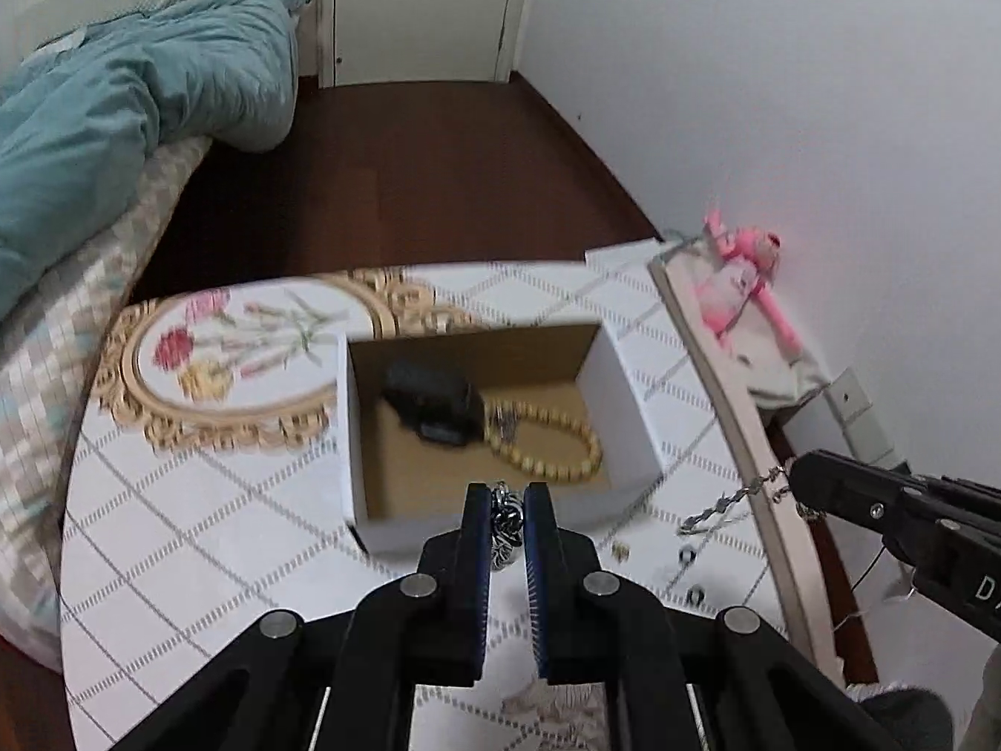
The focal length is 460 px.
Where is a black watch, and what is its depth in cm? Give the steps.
Position in the image: (438, 404)
Edge pixels: (381, 393), (483, 416)
Apparent span = sqrt((483 - 381)^2 + (416 - 393)^2) = 105 px
True span ≈ 6.8 cm
Distance = focal length * true span / apparent span = 460 * 6.8 / 105 = 29.8 cm
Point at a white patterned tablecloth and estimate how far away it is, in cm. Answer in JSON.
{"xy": [204, 541], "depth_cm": 24.1}
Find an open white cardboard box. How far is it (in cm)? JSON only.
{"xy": [619, 385], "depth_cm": 29.4}
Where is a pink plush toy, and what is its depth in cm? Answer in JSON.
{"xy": [738, 281], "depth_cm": 76.4}
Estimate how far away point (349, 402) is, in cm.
25.4
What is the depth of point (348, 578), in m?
0.250
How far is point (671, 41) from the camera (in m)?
0.882
